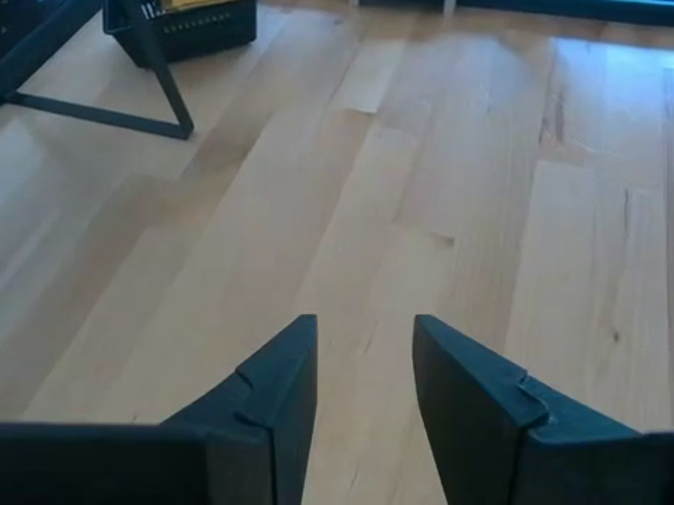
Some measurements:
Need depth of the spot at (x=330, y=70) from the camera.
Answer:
approximately 0.455 m
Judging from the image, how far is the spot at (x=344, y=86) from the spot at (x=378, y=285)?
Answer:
approximately 0.220 m
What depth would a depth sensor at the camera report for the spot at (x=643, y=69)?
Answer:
approximately 0.427 m
